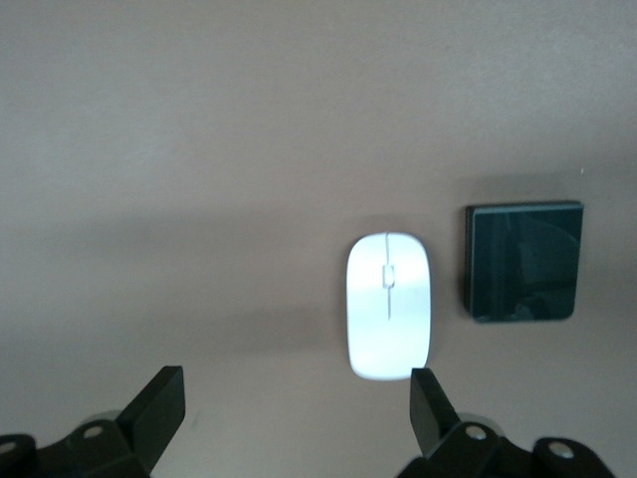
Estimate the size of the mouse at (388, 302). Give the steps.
Physical span: about 10.8 cm
Opposite edges: (388, 232), (388, 379)
Span in the image = 379 - 232 = 147 px
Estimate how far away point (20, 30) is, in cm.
26.0
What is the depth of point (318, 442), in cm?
32.0
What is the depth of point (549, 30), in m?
0.239
